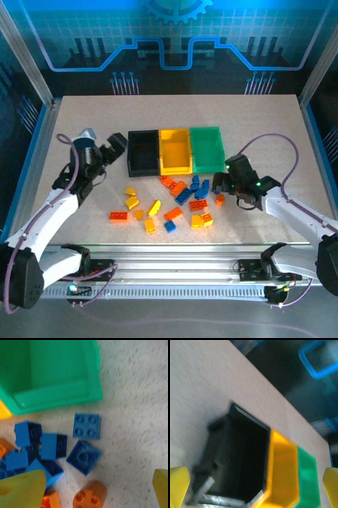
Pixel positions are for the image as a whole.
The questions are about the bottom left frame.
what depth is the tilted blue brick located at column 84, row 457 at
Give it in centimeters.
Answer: I'd say 16.7 cm.
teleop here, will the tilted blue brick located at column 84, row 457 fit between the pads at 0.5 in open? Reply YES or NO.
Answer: NO.
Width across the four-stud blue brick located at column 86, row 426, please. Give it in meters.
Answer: The four-stud blue brick located at column 86, row 426: about 0.034 m.
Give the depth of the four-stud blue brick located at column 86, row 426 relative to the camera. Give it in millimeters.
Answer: Looks like 169 mm.
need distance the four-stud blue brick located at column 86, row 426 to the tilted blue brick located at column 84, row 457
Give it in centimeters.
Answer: roughly 3.8 cm
